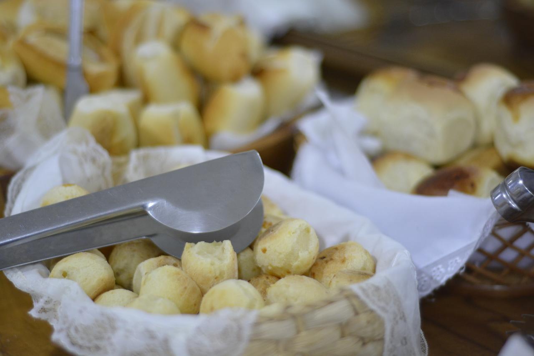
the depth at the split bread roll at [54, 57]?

71 cm.

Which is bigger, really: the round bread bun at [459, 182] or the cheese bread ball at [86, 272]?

The round bread bun.

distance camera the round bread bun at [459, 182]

60 cm.

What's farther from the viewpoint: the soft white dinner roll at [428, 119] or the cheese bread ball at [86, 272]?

The soft white dinner roll.

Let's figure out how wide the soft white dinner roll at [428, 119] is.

7 cm.

